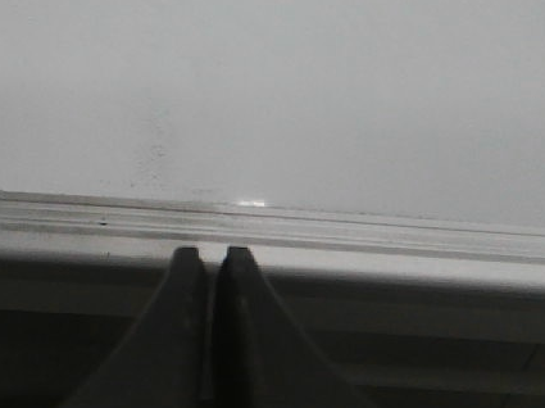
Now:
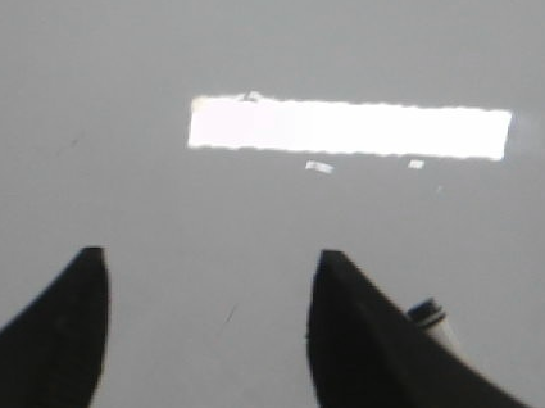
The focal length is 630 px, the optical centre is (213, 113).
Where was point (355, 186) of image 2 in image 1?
out of view
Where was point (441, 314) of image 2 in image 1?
out of view
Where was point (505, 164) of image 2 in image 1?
out of view
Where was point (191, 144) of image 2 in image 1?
out of view
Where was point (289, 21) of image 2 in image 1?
out of view
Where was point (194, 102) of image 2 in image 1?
out of view
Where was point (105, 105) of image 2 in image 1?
out of view
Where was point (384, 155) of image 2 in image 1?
out of view
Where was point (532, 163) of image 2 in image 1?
out of view
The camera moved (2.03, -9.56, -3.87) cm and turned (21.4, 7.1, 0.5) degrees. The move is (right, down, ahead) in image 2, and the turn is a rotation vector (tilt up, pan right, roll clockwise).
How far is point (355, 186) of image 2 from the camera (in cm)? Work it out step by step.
Same point in image 1: out of view, so can't triangulate
Depth ≈ 29.8 cm
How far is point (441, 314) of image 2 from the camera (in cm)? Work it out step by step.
Same point in image 1: out of view, so can't triangulate
Depth ≈ 27.6 cm
